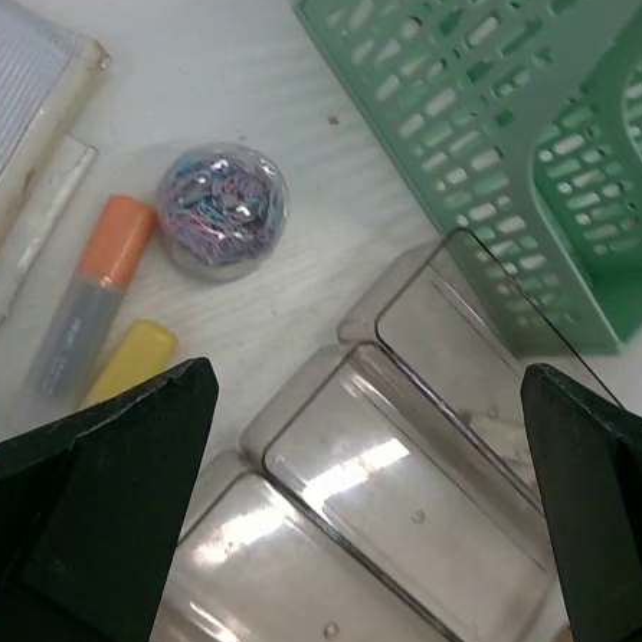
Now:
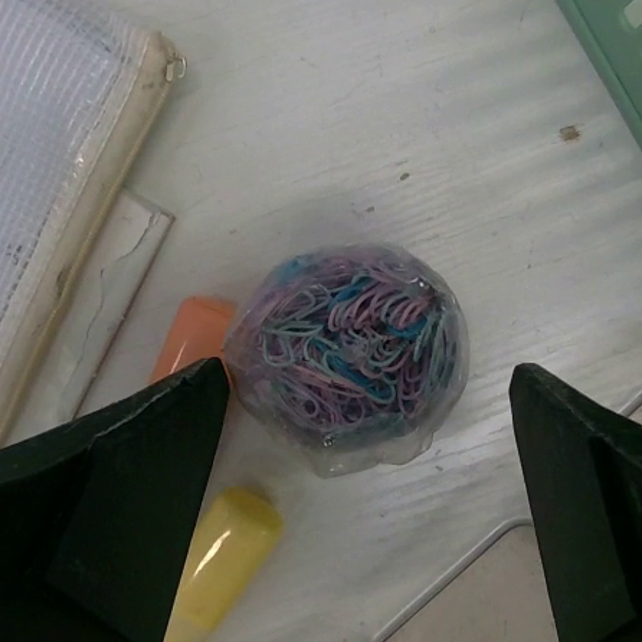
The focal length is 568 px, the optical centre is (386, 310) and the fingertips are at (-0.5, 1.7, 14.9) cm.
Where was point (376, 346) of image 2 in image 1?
[237, 207]
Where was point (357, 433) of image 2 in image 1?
[227, 259]
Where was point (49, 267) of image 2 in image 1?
[21, 169]
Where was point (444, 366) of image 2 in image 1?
[275, 219]
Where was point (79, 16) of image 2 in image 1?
[43, 27]
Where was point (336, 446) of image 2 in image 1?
[214, 265]
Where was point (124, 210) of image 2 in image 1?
[67, 144]
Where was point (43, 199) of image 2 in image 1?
[17, 130]
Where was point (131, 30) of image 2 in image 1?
[78, 37]
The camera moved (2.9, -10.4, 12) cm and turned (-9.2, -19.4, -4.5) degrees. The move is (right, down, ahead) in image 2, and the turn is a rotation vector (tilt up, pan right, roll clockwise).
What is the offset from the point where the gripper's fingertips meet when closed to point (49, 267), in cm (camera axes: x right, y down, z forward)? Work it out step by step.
In image 1: (21, 169)
Lens distortion: small
Corrected for the turn = (21, 169) rotated by (9.2, 19.4, 4.5) degrees = (254, 75)
Disparity in x = 254 − 49 = 205 px
Pixels from centre = 254 − 386 = -132 px
Depth = (focal length × move right − pixels from centre × move ahead) ÷ disparity = (568 × 2.9 − (-132) × 12) ÷ 205 = (1647.2 − (-1584)) ÷ 205 = 3231.2 ÷ 205 = 15.8 cm
Right of the camera = (x − centre x) × depth ÷ focal length = (49 − 386) × 15.8 ÷ 568 = -9.4 cm
Down from the camera = (y − centre y) × depth ÷ focal length = (267 − 310) × 15.8 ÷ 568 = -1.2 cm
Offset = (right, down, depth) − fingertips = (-9.4, -1.2, 15.8) − (-0.5, 1.7, 14.9) = (-8.9, -2.9, 0.9) cm
Would closing now pinch that exact spot? no
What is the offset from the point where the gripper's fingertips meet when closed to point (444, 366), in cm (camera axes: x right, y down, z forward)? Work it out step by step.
In image 1: (275, 219)
Lens distortion: small
Corrected for the turn = (275, 219) rotated by (9.2, 19.4, 4.5) degrees = (480, 121)
Disparity in y = 121 − 366 = -245 px
Pixels from centre = 121 − 310 = -189 px
Depth = (focal length × move down − pixels from centre × move ahead) ÷ disparity = (568 × (-10.4) − (-189) × 12) ÷ (-245) = (-5907.2 − (-2268)) ÷ (-245) = -3639.2 ÷ (-245) = 14.9 cm
Right of the camera = (x − centre x) × depth ÷ focal length = (444 − 386) × 14.9 ÷ 568 = 1.5 cm
Down from the camera = (y − centre y) × depth ÷ focal length = (366 − 310) × 14.9 ÷ 568 = 1.5 cm
Offset = (right, down, depth) − fingertips = (1.5, 1.5, 14.9) − (-0.5, 1.7, 14.9) = (2.0, -0.2, 0.0) cm
Would closing now pinch that exact spot? maybe
